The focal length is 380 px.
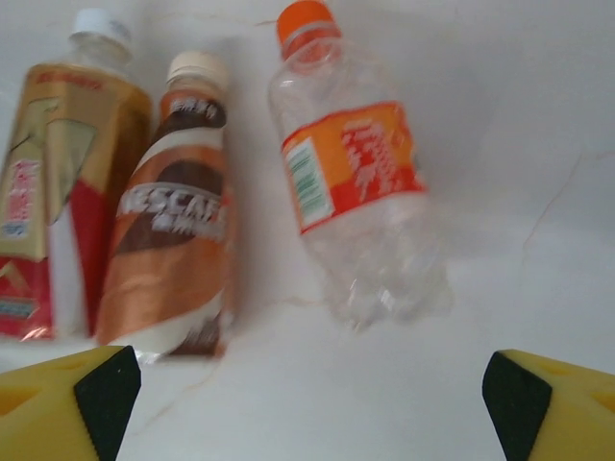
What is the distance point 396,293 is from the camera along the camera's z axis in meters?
0.138

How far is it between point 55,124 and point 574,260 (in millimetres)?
251

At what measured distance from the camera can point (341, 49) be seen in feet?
0.547

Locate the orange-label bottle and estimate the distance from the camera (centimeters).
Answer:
(360,202), 14.1 centimeters

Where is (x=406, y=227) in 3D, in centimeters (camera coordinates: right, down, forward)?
(3.7, -0.1, 13.8)

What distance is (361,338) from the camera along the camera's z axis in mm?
187

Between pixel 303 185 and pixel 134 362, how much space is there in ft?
0.298

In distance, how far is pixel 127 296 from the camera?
154 millimetres

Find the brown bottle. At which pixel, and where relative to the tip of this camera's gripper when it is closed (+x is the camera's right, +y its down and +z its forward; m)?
[183, 239], offset (-0.054, -0.030, 0.068)

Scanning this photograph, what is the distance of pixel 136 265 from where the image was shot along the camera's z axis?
0.157m

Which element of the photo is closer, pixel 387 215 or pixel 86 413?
pixel 86 413

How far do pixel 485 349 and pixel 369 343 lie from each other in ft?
0.173

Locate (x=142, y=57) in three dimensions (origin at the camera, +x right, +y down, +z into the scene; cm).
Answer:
(-11.0, -11.8, 25.4)

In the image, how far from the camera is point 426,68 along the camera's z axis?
7.89 inches

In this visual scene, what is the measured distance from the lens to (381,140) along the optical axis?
0.480ft

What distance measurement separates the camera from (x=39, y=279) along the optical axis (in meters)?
0.167

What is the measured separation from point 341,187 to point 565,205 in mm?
110

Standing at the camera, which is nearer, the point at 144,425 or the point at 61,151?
the point at 61,151
